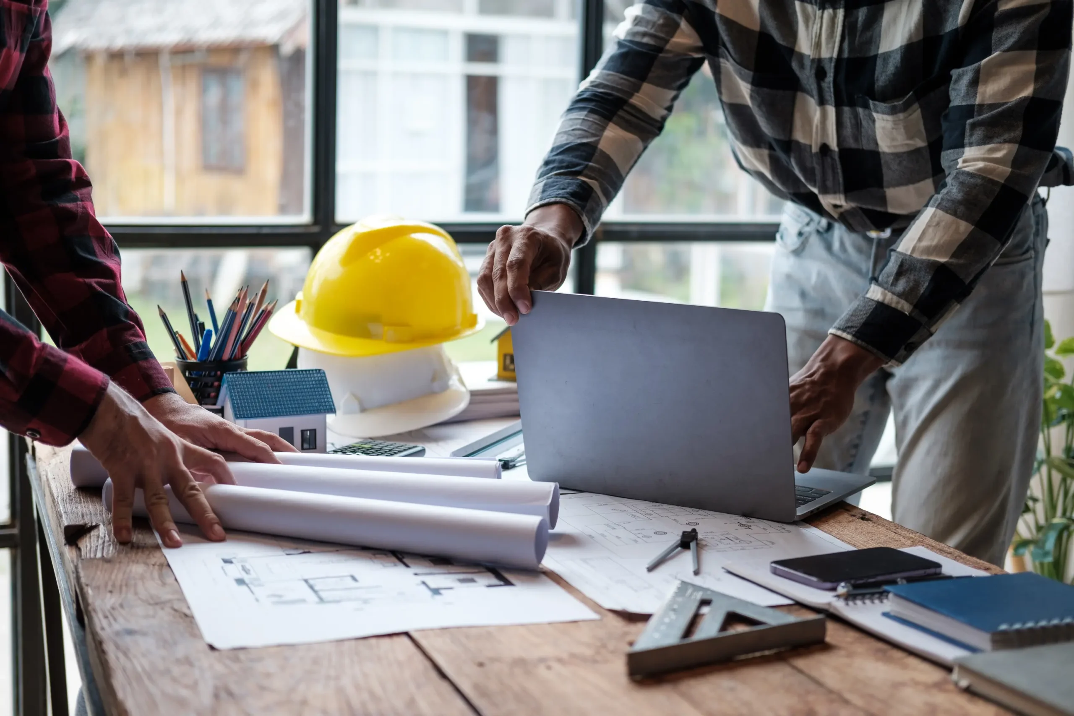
How far is it from the blueprint with floor plan at pixel column 348, row 590 over to the spiral notebook at pixel column 866, row 607? Between the blueprint with floor plan at pixel column 348, row 590 and the spiral notebook at pixel column 866, row 607, the distance is 1.6 feet.
0.3 feet of clearance, enough for the yellow hard hat at pixel column 380, row 291? no
how far the yellow hard hat at pixel column 380, row 291 from the rolled blueprint at pixel column 373, row 522 As the crow flies, the yellow hard hat at pixel column 380, row 291 to the rolled blueprint at pixel column 373, row 522 is 2.2 feet.
Please, the length of the yellow hard hat at pixel column 380, row 291? Measured along its longest side, the yellow hard hat at pixel column 380, row 291 is about 1.0 feet.
